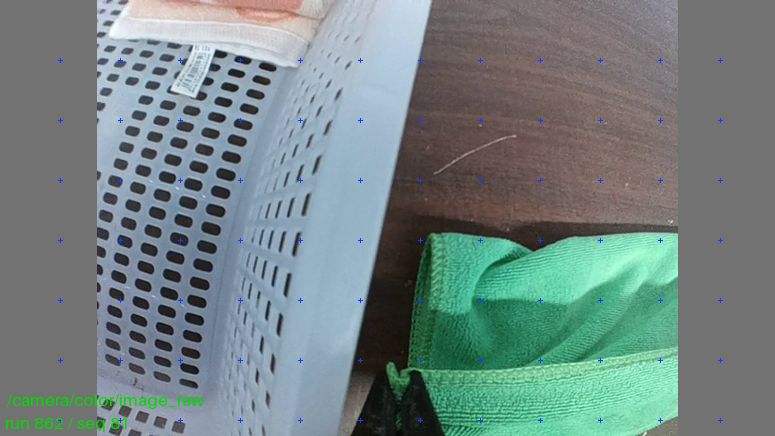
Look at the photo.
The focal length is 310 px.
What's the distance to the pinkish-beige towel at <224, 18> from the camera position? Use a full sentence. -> The image puts the pinkish-beige towel at <224, 18> at a depth of 12.9 cm.
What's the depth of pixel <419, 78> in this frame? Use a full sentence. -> Pixel <419, 78> lies at roughly 16.1 cm from the camera.
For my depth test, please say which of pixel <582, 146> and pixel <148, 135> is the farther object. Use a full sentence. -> Of pixel <582, 146> and pixel <148, 135>, the one farther from the camera is pixel <582, 146>.
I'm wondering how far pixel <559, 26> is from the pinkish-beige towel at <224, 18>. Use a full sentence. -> In the real scene, the pinkish-beige towel at <224, 18> and pixel <559, 26> are separated by 23.3 cm, point to point.
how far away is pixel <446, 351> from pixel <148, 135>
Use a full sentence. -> A straight line from pixel <148, 135> to pixel <446, 351> would be 19.1 cm long.
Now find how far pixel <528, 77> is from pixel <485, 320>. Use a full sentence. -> The vector from pixel <485, 320> to pixel <528, 77> has a length of 14.9 cm.
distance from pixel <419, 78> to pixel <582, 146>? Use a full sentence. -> The actual distance between pixel <419, 78> and pixel <582, 146> is close to 10.9 cm.
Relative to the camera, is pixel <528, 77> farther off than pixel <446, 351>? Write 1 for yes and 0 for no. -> 1
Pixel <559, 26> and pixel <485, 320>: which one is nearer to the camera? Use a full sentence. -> Of pixel <559, 26> and pixel <485, 320>, nearest the camera position is pixel <485, 320>.
